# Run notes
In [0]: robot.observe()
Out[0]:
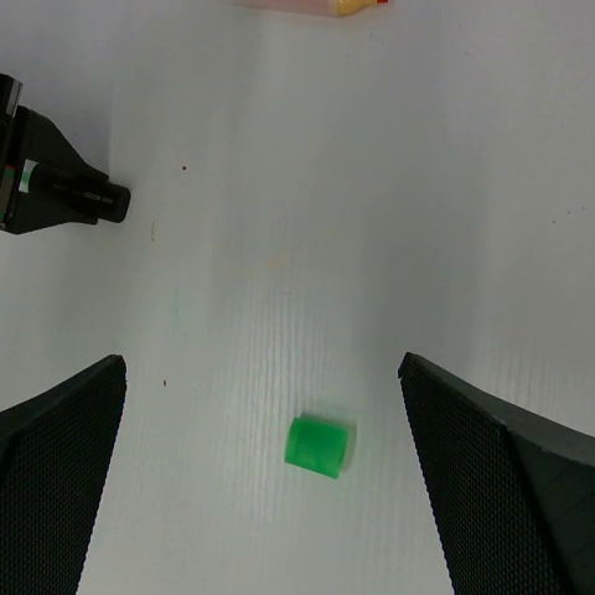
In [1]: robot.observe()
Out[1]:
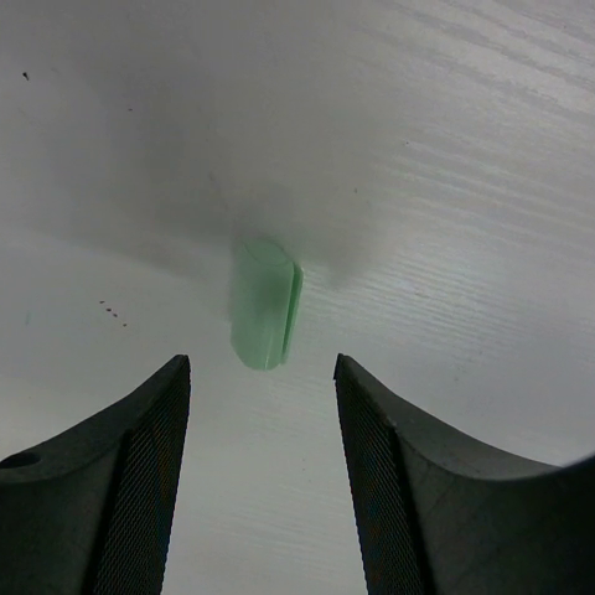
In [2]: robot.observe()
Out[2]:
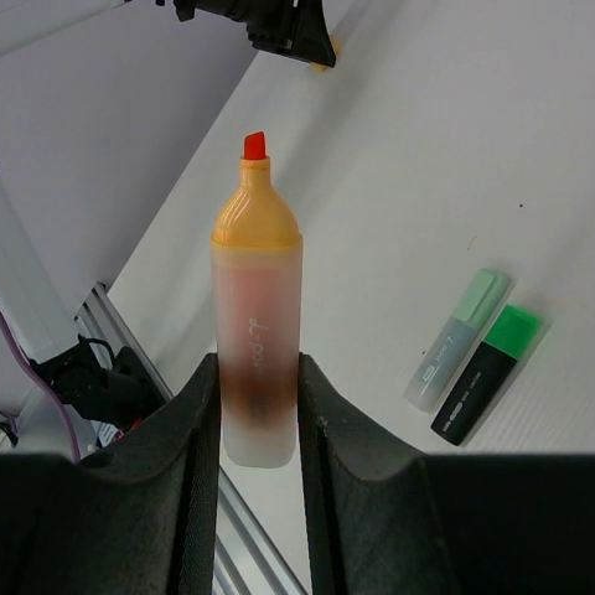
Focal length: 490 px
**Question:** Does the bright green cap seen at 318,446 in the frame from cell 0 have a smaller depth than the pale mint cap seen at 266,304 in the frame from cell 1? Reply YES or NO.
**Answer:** NO

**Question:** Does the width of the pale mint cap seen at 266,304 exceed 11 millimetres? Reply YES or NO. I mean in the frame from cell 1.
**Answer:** YES

